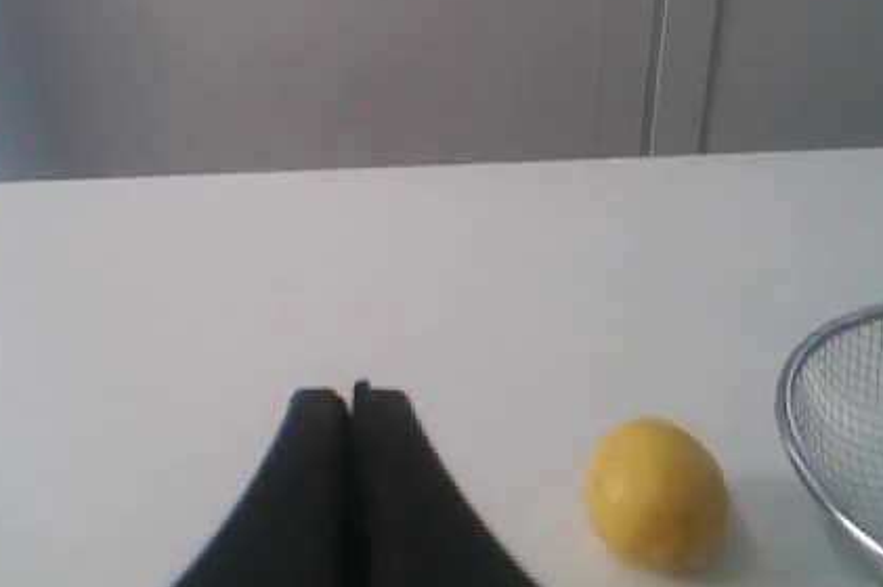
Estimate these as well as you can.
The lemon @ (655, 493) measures 55 mm across.
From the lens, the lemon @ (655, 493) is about 402 mm away.
